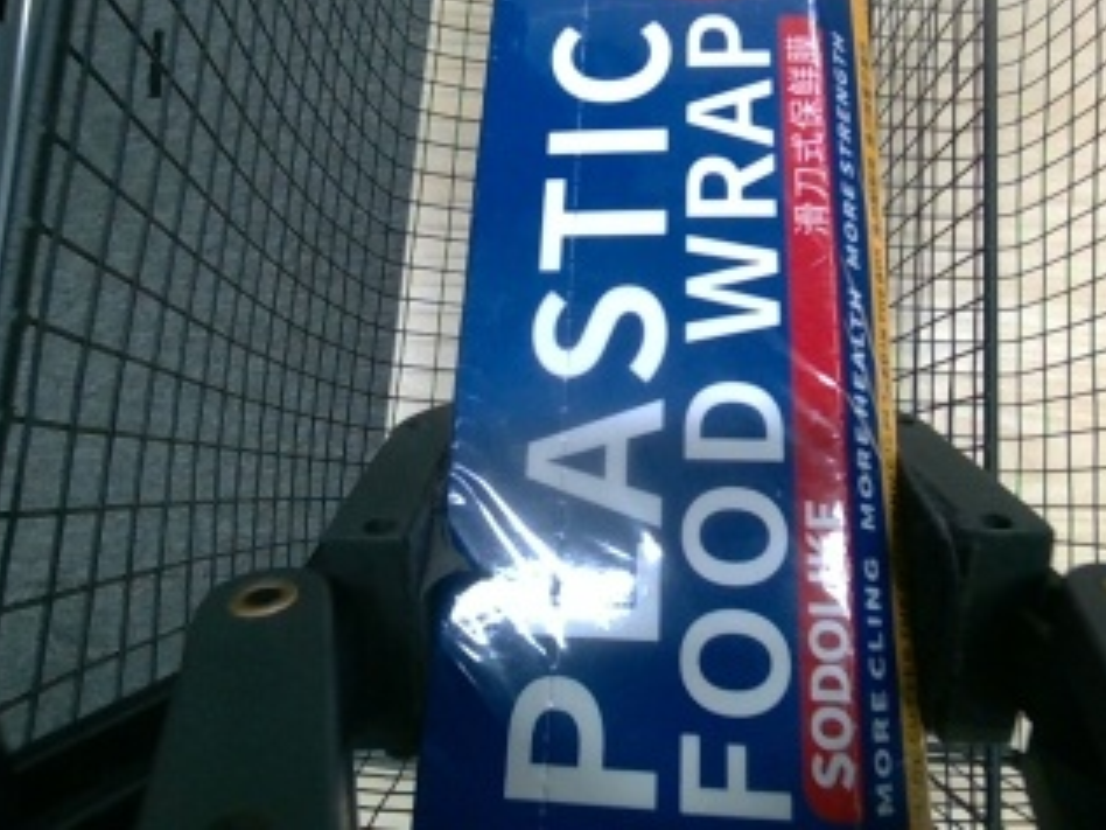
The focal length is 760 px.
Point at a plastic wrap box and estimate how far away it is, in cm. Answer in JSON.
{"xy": [663, 393], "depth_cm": 8.5}
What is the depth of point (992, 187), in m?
0.20
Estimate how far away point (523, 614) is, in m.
0.08
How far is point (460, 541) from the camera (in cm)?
8.2
